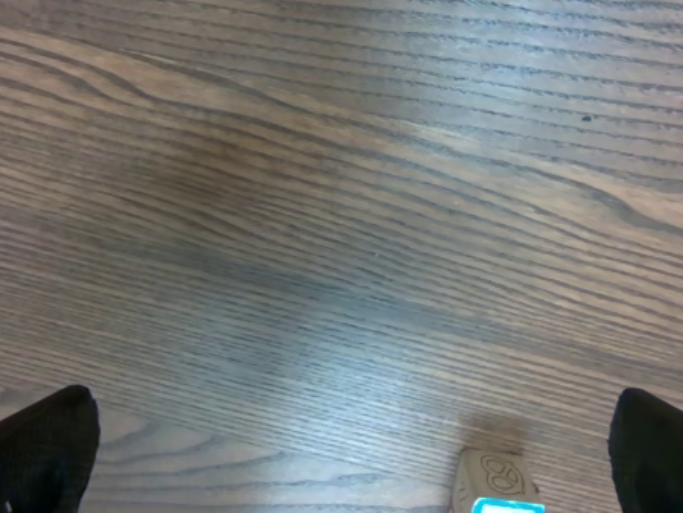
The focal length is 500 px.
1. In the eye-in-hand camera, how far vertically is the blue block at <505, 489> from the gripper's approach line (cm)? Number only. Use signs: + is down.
12.4
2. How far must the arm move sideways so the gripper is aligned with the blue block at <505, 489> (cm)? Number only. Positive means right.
7.1
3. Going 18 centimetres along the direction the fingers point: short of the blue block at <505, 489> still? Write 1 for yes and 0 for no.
0
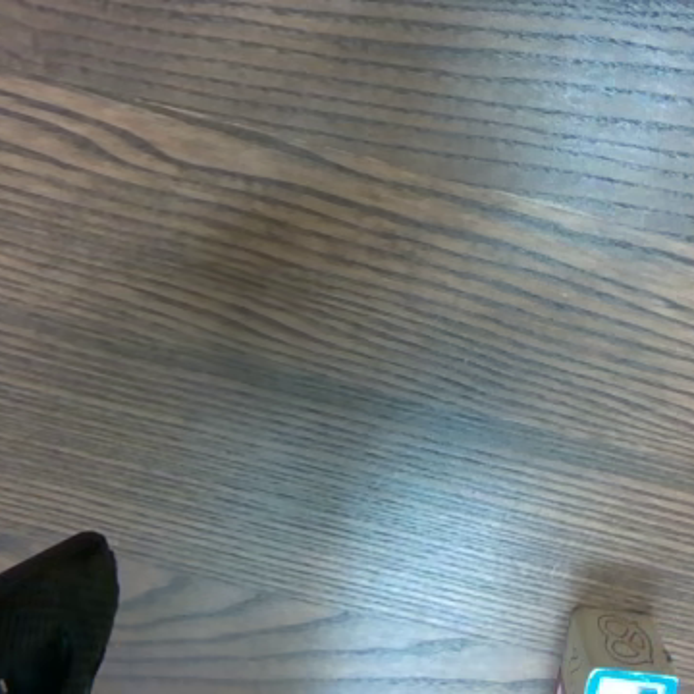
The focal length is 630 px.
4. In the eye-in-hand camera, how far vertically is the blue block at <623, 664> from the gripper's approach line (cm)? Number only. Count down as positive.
11.7
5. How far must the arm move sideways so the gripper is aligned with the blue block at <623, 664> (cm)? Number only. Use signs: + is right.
6.5
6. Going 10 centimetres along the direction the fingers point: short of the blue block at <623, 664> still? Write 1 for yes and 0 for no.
0
